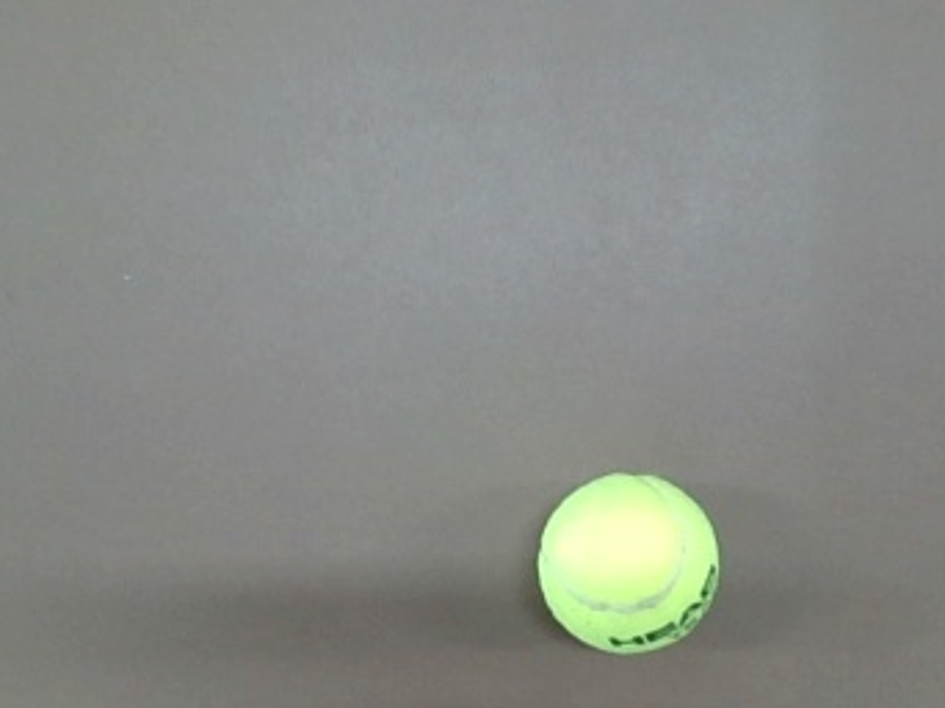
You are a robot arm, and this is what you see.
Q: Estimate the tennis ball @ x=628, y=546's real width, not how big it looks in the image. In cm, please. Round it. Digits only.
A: 6
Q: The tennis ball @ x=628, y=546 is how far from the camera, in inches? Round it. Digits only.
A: 15
